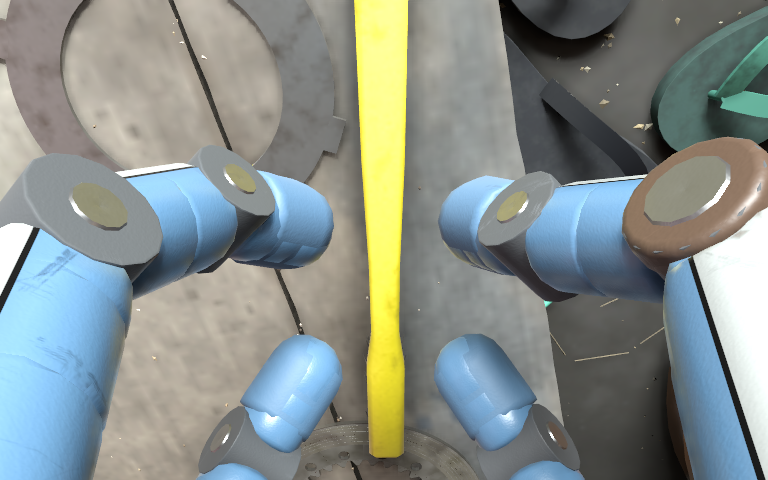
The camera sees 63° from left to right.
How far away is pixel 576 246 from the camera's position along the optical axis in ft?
0.356

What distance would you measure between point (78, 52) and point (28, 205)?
0.426 ft

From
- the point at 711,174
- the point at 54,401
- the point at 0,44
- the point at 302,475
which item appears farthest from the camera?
the point at 302,475

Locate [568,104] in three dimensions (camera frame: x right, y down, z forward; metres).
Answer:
(0.123, -0.090, 0.421)

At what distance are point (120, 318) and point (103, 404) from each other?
0.043 feet

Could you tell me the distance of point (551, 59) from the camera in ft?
1.416

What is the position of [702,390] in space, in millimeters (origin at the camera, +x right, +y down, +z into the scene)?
(34, 16, 68)

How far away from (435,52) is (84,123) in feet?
0.375

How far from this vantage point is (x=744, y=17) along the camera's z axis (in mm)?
417

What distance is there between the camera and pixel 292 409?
0.167 m

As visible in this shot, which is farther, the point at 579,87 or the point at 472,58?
the point at 579,87

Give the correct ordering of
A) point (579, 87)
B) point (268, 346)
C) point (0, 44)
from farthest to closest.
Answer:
1. point (579, 87)
2. point (268, 346)
3. point (0, 44)

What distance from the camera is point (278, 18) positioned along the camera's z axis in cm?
18.6

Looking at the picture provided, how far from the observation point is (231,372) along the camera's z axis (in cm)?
25.5

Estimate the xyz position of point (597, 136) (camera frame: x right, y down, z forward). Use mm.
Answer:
(142, -69, 421)

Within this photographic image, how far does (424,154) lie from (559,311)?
36.6 cm

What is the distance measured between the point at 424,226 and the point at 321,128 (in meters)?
0.050

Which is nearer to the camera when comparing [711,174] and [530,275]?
[711,174]

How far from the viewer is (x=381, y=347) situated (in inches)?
8.67

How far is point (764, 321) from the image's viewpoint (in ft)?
0.220

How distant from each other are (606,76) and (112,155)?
34.5 centimetres

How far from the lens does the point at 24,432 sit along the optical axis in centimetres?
6.1

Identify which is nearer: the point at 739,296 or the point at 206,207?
the point at 739,296
